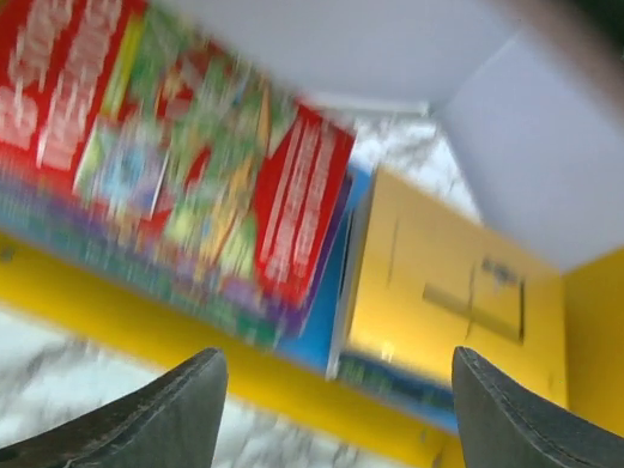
Pulling the mustard yellow cover at <448, 287> to centre it in the picture: is the trailing edge its right or left side? right
Which side edge, left or right, would the mustard yellow cover at <448, 287> leave the frame through if it took the shortest horizontal path out? right
To protect a centred gripper from the floral book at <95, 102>, on which side should a bumper pad go, right or left? left
With 12 o'clock as straight ahead, which is closer to the direction of the floral book for a viewer in front of the camera looking back at it: 9 o'clock or 3 o'clock? 3 o'clock
